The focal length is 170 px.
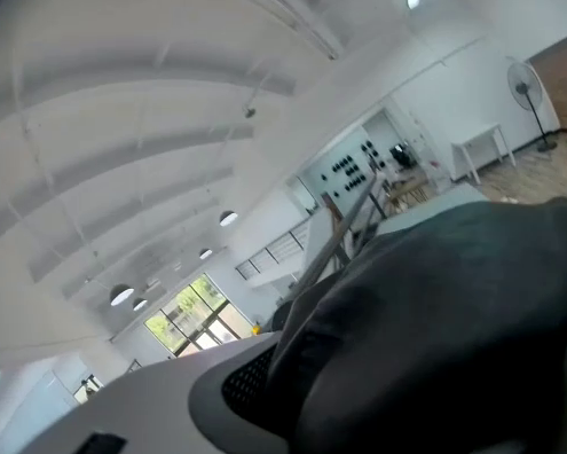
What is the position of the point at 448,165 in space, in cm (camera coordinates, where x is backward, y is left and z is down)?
(-245.5, -313.4, -130.5)

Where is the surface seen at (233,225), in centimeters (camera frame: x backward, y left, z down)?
(-621.8, 182.5, -7.9)

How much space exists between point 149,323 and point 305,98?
8.061 m

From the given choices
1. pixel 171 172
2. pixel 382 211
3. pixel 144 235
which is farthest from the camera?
pixel 144 235

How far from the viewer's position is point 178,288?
5513 mm

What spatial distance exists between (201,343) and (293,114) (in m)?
8.099

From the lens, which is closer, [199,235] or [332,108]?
[332,108]

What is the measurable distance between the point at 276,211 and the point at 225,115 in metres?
2.883

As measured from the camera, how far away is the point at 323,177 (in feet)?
18.374

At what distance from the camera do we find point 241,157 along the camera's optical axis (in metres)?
4.931

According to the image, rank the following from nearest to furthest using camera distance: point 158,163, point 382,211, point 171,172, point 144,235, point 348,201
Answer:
1. point 382,211
2. point 158,163
3. point 171,172
4. point 144,235
5. point 348,201

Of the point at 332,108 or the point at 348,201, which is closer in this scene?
the point at 332,108

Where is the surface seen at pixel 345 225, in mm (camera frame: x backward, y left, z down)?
(-1257, -466, -19)

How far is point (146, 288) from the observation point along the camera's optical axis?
4547mm

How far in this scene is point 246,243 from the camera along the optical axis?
20.723 ft

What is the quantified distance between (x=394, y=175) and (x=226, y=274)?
7.329 metres

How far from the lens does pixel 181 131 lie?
9.229 feet

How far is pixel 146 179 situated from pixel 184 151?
96.2 cm

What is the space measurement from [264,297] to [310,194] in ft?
15.561

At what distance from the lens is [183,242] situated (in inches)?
236.05

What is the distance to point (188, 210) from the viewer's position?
5135mm

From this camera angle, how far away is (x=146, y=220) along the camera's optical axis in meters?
3.855

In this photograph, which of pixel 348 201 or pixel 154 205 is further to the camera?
pixel 348 201
